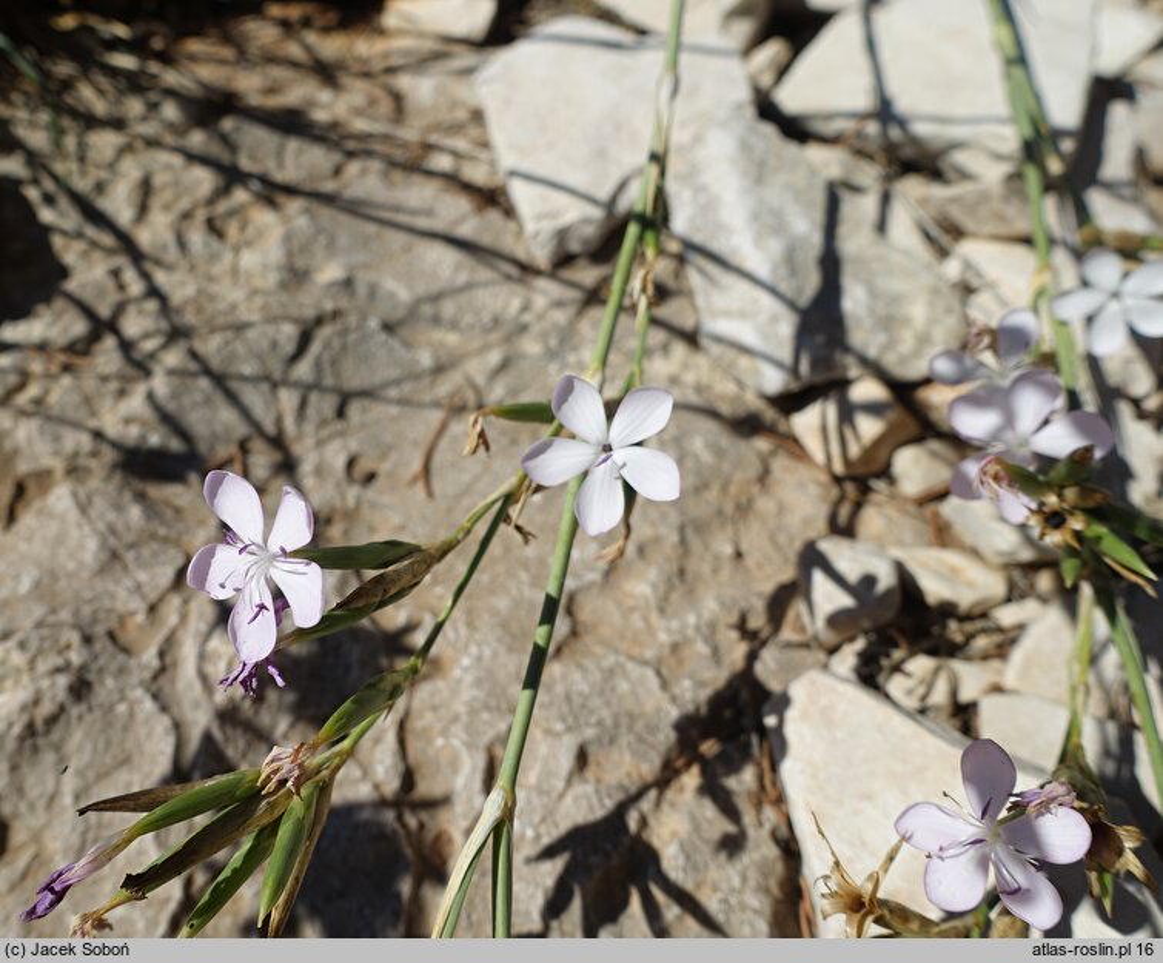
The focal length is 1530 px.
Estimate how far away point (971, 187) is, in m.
0.28
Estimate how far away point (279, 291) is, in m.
0.27
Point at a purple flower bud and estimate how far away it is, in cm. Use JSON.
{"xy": [71, 877], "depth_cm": 17.1}
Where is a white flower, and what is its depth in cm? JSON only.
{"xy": [258, 564], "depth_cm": 17.8}
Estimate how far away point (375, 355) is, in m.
0.27
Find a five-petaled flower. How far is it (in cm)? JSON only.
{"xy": [994, 842], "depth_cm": 18.6}
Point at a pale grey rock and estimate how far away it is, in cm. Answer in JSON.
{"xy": [797, 270], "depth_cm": 26.5}
